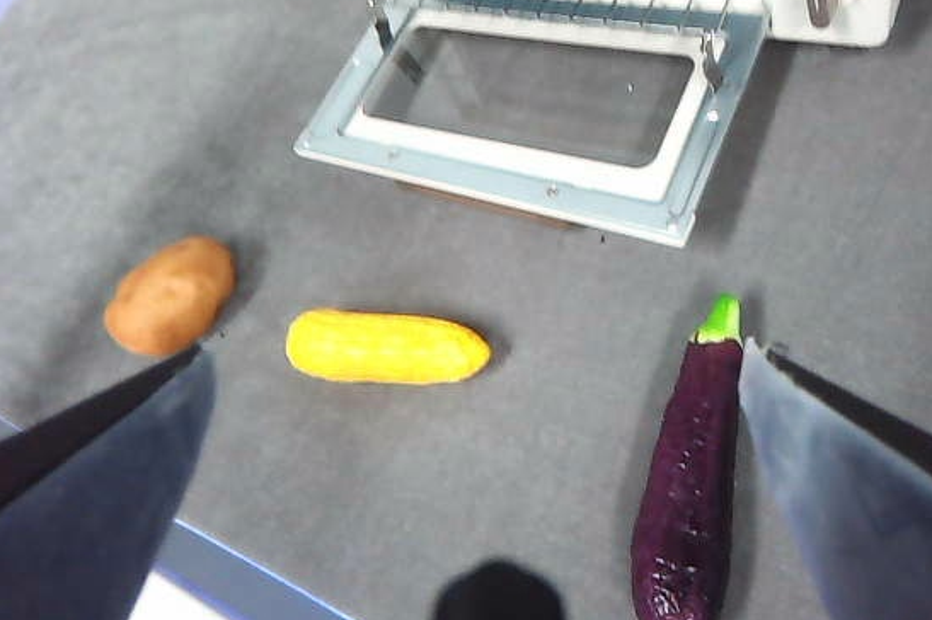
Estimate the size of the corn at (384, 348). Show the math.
True size ≈ 13.0 cm
Edges: (286, 341), (488, 357)
Size in the image = sqrt((488 - 286)^2 + (357 - 341)^2) = 203 px
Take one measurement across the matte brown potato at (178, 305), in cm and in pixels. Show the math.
True size ≈ 6.3 cm
Edges: (146, 261), (201, 335)
Size in the image = sqrt((201 - 146)^2 + (335 - 261)^2) = 92 px
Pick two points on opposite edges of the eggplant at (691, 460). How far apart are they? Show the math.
True size ≈ 3.8 cm
Edges: (653, 458), (733, 463)
Size in the image = sqrt((733 - 653)^2 + (463 - 458)^2) = 80 px
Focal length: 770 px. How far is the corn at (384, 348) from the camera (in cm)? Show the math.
Distance = focal length * true size / size in the image = 770 * 13.0 / 203 = 49.3 cm
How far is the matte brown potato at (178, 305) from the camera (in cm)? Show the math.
Distance = focal length * true size / size in the image = 770 * 6.3 / 92 = 52.7 cm
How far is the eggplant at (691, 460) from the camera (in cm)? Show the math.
Distance = focal length * true size / size in the image = 770 * 3.8 / 80 = 36.6 cm
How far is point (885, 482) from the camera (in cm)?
9.6
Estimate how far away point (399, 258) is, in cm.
53.1
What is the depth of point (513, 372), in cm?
46.2
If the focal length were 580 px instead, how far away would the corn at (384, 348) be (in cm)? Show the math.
Distance = focal length * true size / size in the image = 580 * 13.0 / 203 = 37.1 cm
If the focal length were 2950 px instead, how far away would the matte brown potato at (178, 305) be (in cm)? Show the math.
Distance = focal length * true size / size in the image = 2950 * 6.3 / 92 = 202.0 cm
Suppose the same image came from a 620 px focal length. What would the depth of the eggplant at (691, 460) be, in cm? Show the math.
Distance = focal length * true size / size in the image = 620 * 3.8 / 80 = 29.4 cm
